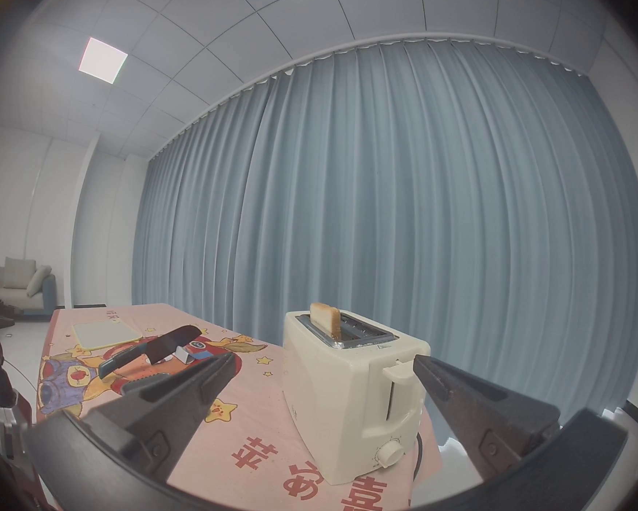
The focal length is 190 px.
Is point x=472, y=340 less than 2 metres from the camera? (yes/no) yes
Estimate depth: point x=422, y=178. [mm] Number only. 842
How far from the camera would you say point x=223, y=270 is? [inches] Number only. 53.0
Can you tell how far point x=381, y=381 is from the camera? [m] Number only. 0.148
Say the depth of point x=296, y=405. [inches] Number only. 8.8
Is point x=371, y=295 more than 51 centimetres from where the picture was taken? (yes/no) yes
